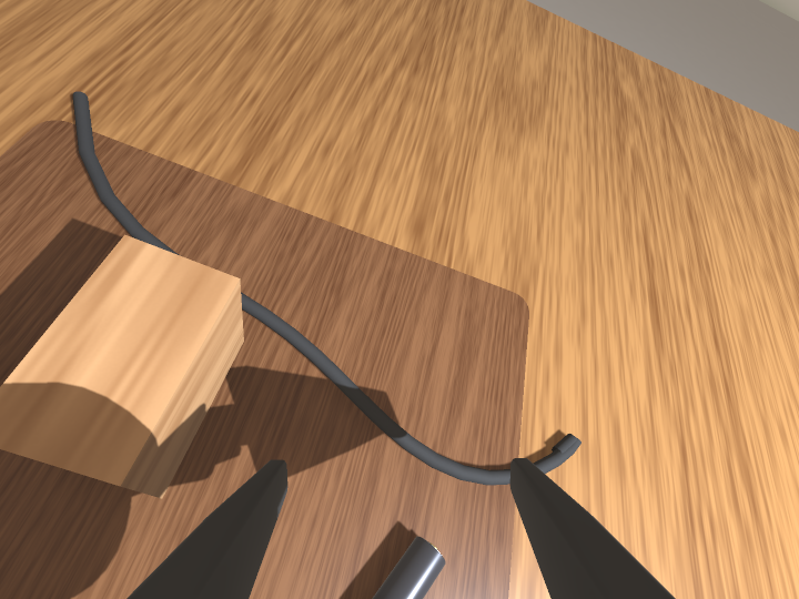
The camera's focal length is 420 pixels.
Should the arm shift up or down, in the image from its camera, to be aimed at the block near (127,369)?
up
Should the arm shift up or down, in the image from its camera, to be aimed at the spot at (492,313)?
up
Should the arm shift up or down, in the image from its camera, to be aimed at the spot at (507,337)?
up
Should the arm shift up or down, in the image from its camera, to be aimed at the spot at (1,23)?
up
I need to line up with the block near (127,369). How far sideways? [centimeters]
left by 7.6 cm
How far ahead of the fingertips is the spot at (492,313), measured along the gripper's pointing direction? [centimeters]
9.8 cm
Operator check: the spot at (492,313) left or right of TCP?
right
